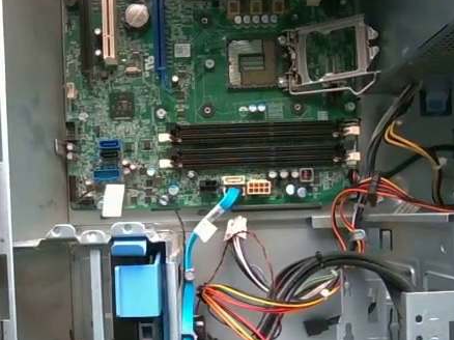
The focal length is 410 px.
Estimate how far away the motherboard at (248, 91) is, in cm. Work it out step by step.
True span: about 24.1 cm
Endpoints: (64, 91), (352, 91)
Span in pixels = 352 - 64 = 288 px
Depth = focal length * true span / span in pixels = 410 * 24.1 / 288 = 34.3 cm
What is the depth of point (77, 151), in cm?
34.6
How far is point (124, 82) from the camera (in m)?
0.346
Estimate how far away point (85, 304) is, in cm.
36.5
